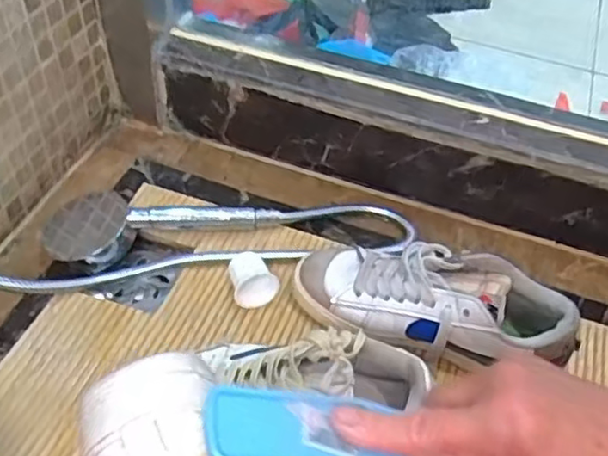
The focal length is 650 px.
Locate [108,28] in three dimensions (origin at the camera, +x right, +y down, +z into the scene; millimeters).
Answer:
(-244, -249, 821)

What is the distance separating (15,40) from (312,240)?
382 mm

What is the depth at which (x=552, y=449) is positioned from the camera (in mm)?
289

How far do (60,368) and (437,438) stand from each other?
1.463 feet

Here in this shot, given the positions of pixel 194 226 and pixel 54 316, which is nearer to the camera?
pixel 54 316

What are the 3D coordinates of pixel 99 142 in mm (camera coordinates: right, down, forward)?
(-278, -116, 892)

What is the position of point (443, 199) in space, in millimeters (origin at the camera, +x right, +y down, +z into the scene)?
(177, -37, 825)

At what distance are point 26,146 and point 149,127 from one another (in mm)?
194

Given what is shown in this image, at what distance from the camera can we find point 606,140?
756 mm

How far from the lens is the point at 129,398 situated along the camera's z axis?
310 millimetres

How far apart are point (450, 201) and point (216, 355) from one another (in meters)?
0.380

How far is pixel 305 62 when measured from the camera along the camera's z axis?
816mm

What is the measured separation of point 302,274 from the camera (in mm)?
673

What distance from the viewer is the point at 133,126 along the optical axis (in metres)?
0.905

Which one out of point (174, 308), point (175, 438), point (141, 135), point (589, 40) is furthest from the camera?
point (589, 40)

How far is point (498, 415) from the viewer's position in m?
0.295

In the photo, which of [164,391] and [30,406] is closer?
[164,391]

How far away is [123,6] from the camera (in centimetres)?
81.5

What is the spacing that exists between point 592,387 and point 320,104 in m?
0.525

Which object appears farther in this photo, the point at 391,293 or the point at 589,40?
the point at 589,40

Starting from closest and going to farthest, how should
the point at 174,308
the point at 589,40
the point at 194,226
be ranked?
the point at 174,308 → the point at 194,226 → the point at 589,40

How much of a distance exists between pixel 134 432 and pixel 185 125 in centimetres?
64.0

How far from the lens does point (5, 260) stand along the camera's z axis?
74.1 cm
